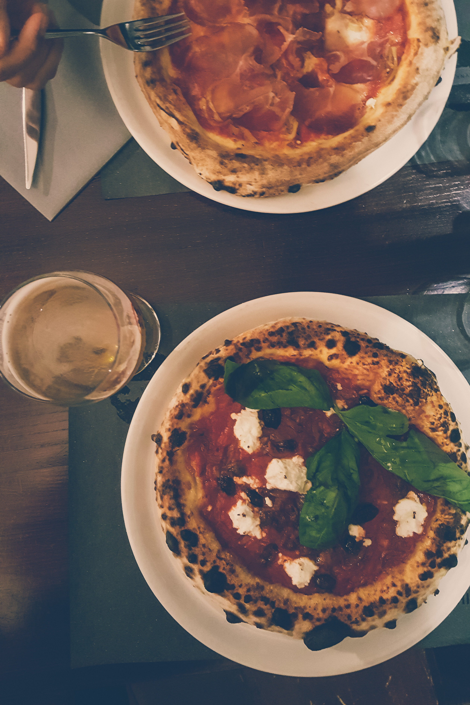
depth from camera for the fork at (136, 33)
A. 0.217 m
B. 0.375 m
B
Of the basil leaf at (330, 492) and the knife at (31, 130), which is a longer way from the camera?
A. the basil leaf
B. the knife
B
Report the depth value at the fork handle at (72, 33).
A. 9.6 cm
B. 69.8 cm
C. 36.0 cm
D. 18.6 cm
C
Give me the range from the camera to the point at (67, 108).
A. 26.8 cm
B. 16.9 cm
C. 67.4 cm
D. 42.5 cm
D
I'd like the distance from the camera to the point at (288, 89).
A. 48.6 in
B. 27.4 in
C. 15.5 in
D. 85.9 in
C
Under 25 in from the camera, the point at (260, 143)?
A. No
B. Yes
B
